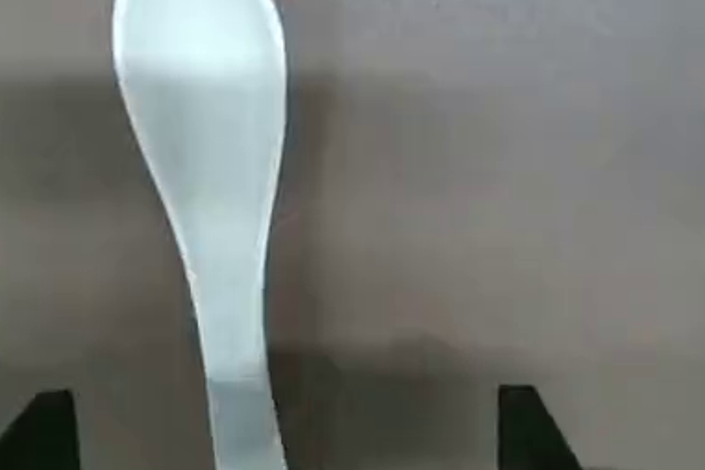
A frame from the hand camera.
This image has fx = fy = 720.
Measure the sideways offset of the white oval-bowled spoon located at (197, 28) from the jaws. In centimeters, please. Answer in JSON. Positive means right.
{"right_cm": -2}
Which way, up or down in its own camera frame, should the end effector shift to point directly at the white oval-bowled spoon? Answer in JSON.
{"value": "up"}
